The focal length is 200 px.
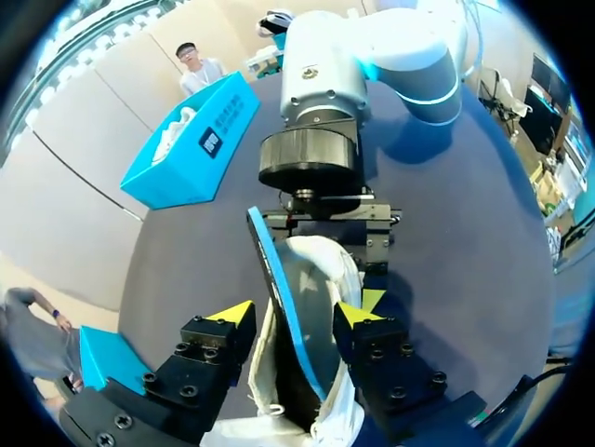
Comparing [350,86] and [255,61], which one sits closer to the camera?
[350,86]

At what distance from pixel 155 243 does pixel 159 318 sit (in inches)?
7.66

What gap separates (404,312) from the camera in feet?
0.60

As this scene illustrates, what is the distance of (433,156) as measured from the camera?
0.25 meters

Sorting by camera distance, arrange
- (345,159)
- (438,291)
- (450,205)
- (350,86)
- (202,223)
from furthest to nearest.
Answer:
(202,223) → (450,205) → (438,291) → (350,86) → (345,159)

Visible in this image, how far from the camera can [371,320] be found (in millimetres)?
83

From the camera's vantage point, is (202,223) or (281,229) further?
(202,223)

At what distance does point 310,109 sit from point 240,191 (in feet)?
0.78

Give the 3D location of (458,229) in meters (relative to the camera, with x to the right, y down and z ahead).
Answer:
(0.212, 0.002, 0.191)

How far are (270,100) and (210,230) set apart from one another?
1.455 feet

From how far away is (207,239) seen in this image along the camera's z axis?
13.27 inches

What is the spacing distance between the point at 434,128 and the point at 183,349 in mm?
443

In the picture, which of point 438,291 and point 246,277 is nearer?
point 438,291

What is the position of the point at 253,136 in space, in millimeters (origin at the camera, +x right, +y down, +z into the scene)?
(-104, -224, 438)

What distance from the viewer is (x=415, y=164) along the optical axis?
0.25 meters

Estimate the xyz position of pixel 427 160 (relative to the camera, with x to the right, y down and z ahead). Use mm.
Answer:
(208, -107, 248)

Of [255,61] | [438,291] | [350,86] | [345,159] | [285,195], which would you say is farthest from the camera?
[255,61]

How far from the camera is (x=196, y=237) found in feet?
1.15

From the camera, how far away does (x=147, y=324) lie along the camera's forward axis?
30.7 cm

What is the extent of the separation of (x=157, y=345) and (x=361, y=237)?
1.427ft

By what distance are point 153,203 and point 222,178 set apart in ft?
0.79

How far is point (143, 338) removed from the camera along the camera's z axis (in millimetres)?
296

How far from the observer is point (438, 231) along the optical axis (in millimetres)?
203
